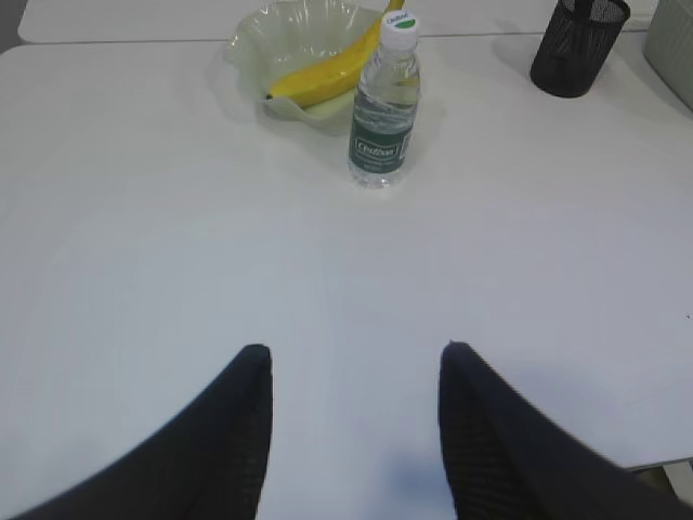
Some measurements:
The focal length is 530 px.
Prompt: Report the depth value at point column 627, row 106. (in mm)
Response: roughly 664 millimetres

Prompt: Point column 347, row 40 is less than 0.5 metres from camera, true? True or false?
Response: false

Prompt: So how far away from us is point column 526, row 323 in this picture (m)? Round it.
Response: roughly 0.47 metres

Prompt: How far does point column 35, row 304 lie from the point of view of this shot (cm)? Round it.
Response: roughly 44 centimetres

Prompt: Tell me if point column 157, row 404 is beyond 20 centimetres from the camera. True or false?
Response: true

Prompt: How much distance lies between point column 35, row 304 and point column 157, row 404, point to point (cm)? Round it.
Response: roughly 14 centimetres

